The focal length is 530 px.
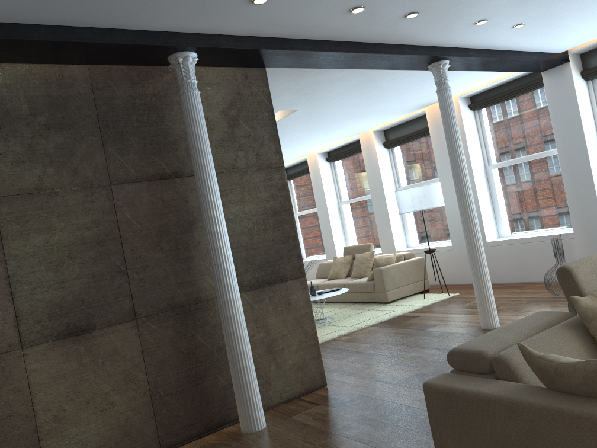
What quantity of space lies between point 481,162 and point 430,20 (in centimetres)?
430

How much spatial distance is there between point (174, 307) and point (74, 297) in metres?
0.72

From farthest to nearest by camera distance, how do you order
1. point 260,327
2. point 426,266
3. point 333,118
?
point 426,266 → point 333,118 → point 260,327

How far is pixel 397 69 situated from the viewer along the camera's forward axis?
559 centimetres

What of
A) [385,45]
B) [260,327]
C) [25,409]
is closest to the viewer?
[25,409]

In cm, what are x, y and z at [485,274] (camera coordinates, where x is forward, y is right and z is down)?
(557, 198, 54)

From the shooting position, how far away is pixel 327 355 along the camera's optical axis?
581 cm

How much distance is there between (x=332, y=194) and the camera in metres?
11.6

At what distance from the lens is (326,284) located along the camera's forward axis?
9.49 meters

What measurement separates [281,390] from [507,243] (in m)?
4.98

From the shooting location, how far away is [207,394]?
13.4ft

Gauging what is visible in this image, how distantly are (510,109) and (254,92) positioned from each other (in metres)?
4.98

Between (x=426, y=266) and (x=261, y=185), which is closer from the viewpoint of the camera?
(x=261, y=185)

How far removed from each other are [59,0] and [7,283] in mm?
1801

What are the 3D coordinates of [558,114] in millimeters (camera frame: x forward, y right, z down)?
(7033, 3485, -1463)

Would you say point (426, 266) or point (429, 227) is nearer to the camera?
point (426, 266)

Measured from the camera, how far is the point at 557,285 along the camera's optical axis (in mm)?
6704

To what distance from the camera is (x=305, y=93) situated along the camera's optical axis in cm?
624

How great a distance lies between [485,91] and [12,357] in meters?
7.38

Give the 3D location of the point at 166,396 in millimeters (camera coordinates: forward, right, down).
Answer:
(3899, -978, 1282)

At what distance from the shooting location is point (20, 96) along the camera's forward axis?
359 centimetres

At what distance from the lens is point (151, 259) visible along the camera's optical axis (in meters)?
3.96

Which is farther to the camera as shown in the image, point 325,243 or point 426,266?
point 325,243
